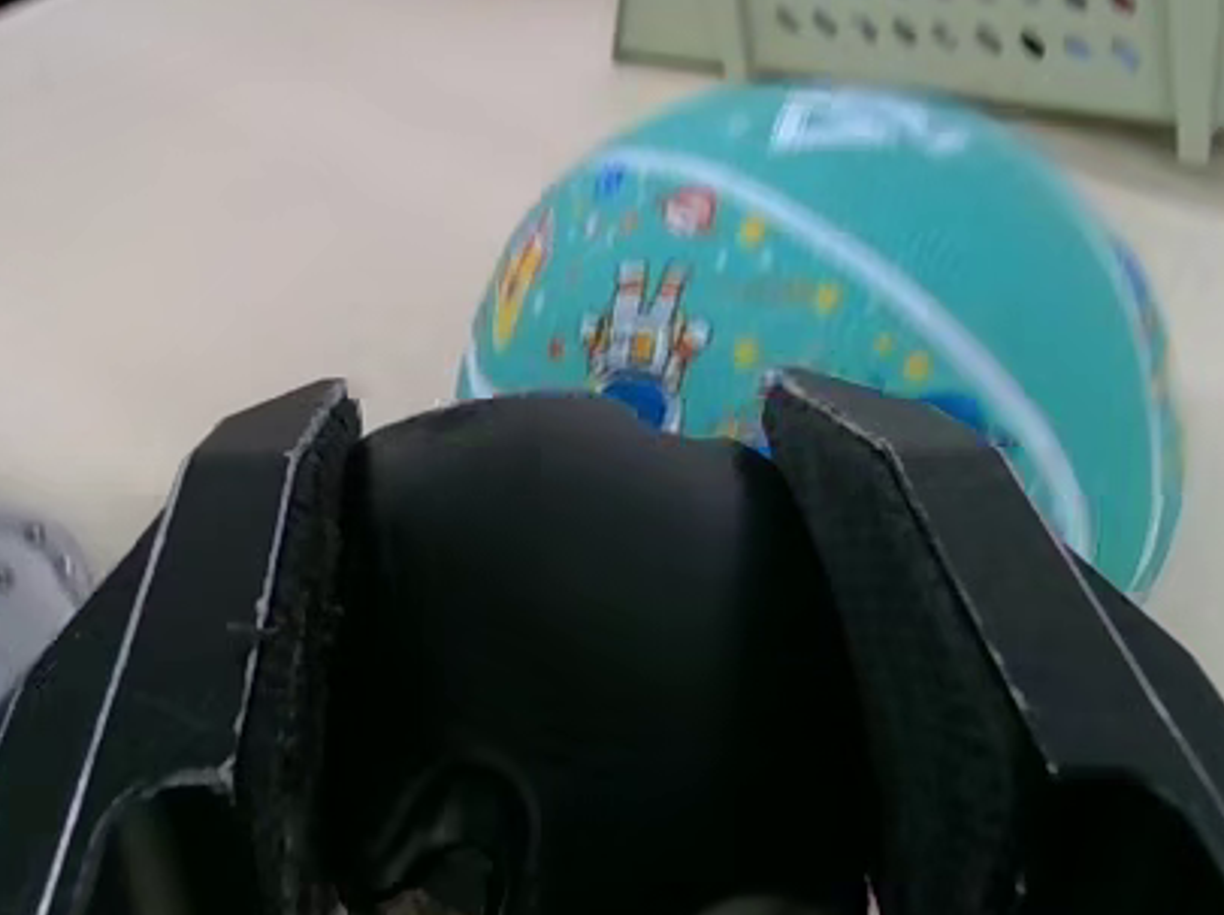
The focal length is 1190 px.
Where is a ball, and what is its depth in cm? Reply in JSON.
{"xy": [871, 237], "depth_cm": 23.8}
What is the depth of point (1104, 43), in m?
0.492
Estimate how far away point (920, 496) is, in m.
0.069
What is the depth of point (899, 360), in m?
0.228
